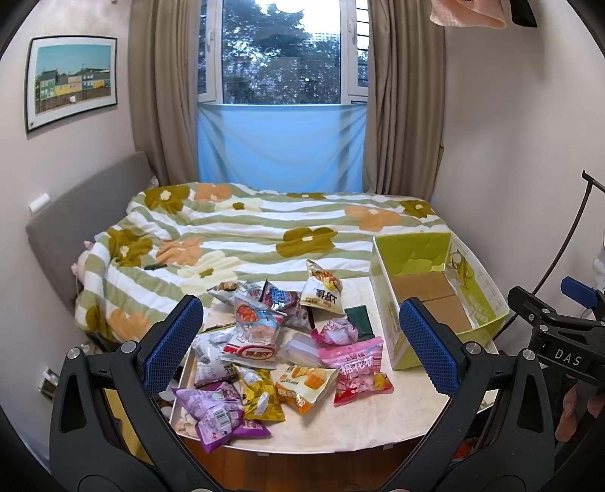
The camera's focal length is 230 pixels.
**How much farther away does the blue cloth @ (280, 148) sit than the surface at (368, 288)?**
105 cm

**Does the flowered bedspread @ (246, 235) lie farther from the camera than the table @ (340, 427)? Yes or no?**
yes

**How far is the surface at (115, 144) from me, looking through this camera?**
112 cm

**Of the surface at (245, 77) and the surface at (473, 265), which sits deeper in the scene?**
the surface at (245, 77)

**What is the direct line distance between the surface at (473, 265) and the flowered bedspread @ (246, 235)?**
96 cm

